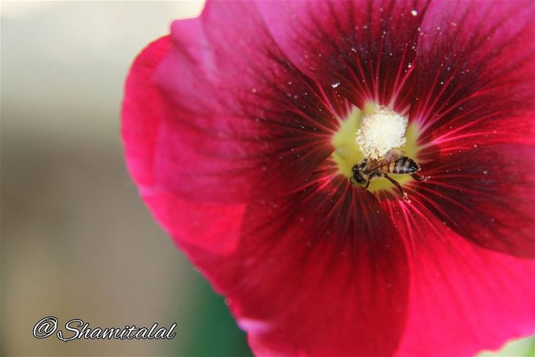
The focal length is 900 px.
> gripper aperture needed for the white pollen clump at 381,132? Answer in a sentence.
Width-wise, the white pollen clump at 381,132 comes in at 8 mm.
> Can you estimate how wide the flower center at 373,140 actually is? Answer in a sentence.
The flower center at 373,140 has a width of 17 mm.
> What is the true length of the honey bee at 385,169, not its size in pixels? Answer in a sentence.
At its longest, the honey bee at 385,169 measures roughly 14 mm.
> How far is the flower petal at 315,276 located from the honey bee at 385,169? Answer in a sentence.
From the flower petal at 315,276 to the honey bee at 385,169 it is 29 mm.
